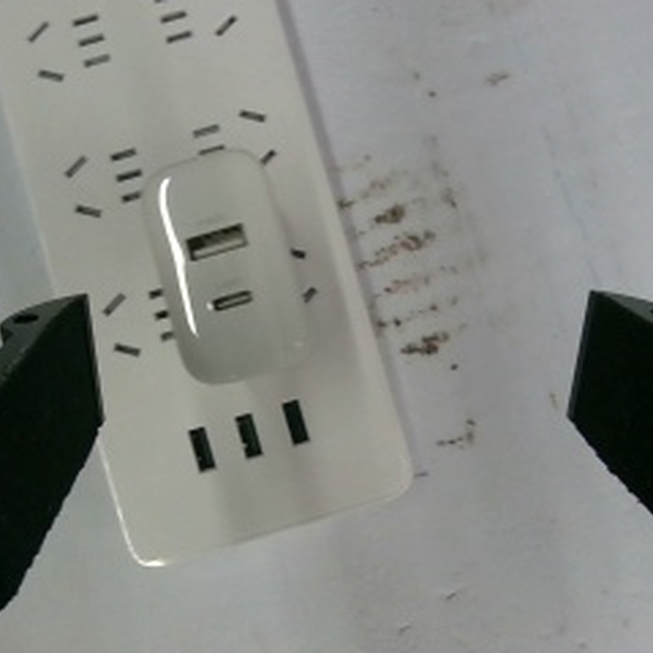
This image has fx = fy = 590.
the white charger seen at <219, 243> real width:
3.8 centimeters
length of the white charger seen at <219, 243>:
6.4 centimeters
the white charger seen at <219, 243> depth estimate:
17.0 centimeters
